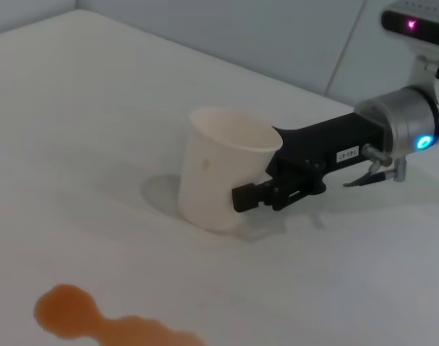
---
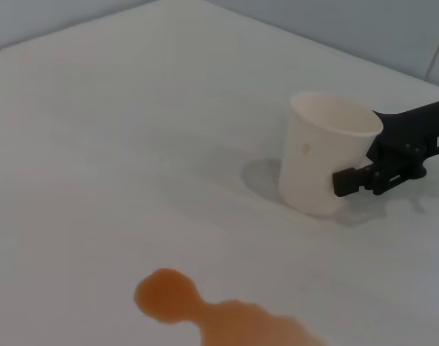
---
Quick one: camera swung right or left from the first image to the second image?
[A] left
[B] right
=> [A] left
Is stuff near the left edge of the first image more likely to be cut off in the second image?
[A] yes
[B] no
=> [B] no
